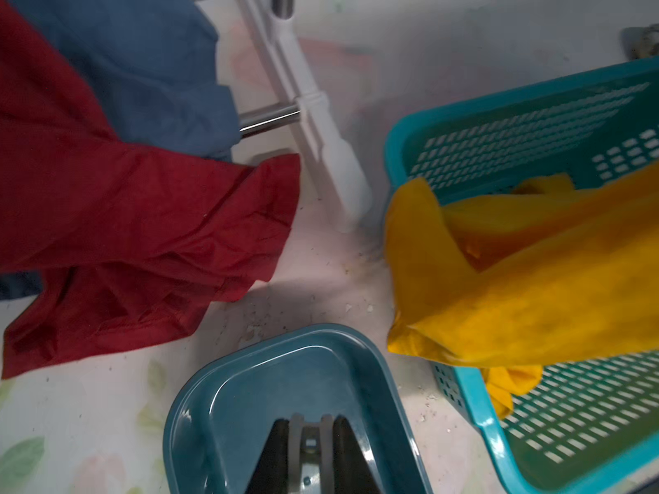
Tell me how far it is between the grey-white clothespin located at 310,442 and point 168,298. I need it in inches. Leave out the unit.
7.7
Range to the grey-white clothespin located at 310,442 (inches)? Leave out the unit.
3.0
What is the depth value of point 168,298 (inches)? Leave out the unit.
8.7
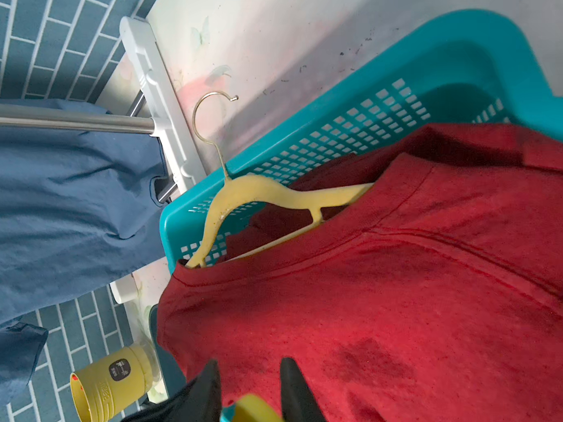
Tell me how far it is between point 44,373 and the dark red t-shirt located at 443,297. I need it in inches. Leave out the unit.
31.4
Range to the dark red t-shirt located at 443,297 (inches)? Leave out the unit.
6.5
What is the depth value of point 44,373 (inches)? Leave out the unit.
21.9
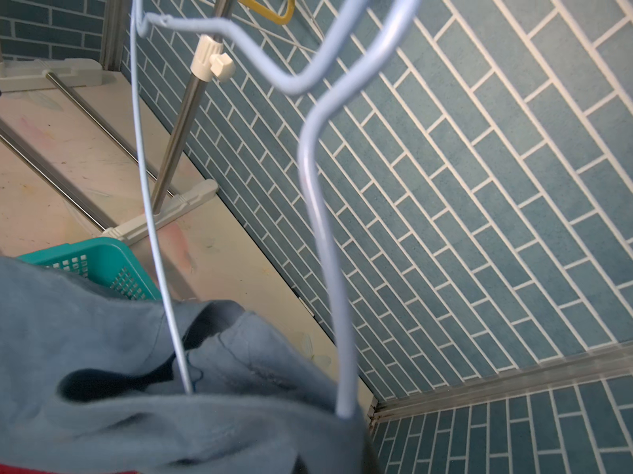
Tell me how far it is between point 414,426 and point 473,145. I need it in inches. Leave out the unit.
24.0
Range to point 473,145 (inches)? Leave out the unit.
17.3
What is the depth value of point 475,129 (inches)? Leave out the unit.
16.9
